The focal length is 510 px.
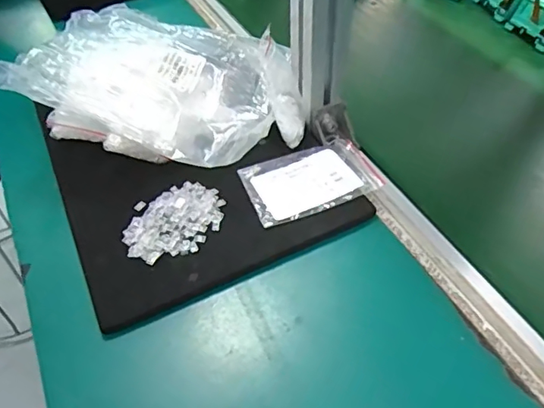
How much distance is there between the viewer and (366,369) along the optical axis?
37.1cm

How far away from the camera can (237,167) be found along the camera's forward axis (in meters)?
0.490

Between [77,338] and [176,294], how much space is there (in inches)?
3.20

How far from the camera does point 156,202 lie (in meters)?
0.467

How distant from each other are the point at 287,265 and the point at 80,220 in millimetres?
201

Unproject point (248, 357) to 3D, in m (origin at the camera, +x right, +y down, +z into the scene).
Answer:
(-0.017, 0.113, 0.378)

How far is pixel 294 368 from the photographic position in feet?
1.222

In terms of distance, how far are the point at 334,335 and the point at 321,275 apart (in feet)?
0.166

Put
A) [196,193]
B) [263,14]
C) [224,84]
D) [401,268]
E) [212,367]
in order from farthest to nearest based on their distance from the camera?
[263,14], [224,84], [196,193], [401,268], [212,367]

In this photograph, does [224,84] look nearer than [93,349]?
No

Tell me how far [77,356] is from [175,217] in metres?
0.138

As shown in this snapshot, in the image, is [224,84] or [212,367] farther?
[224,84]

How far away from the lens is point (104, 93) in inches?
19.32

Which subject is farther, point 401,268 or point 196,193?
point 196,193

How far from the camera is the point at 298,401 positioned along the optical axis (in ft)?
1.175

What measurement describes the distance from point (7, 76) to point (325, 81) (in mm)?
297

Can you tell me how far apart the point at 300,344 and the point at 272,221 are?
0.367ft

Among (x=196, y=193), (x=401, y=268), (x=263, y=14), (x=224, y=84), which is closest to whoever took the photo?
(x=401, y=268)

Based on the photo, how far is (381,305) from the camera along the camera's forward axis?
0.401 meters

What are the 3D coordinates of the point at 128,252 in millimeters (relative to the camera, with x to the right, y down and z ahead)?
(-121, 41, 432)

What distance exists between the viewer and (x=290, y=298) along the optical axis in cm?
40.5

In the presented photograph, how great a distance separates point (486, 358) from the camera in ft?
1.214

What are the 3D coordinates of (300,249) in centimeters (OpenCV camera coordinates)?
(2.4, 3.8, 43.2)
